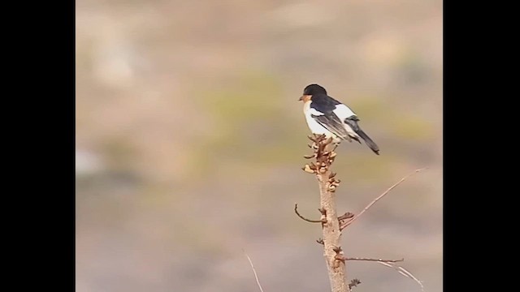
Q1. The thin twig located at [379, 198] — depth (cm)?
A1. roughly 133.3 cm

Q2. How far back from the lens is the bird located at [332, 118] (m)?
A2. roughly 1.416 m

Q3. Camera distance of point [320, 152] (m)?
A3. roughly 1.285 m

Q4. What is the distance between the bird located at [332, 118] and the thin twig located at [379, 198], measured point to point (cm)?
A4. roughly 15.5 cm

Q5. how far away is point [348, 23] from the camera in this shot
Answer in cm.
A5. roughly 153.5 cm

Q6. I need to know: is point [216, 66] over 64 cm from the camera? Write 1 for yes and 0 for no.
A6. 1

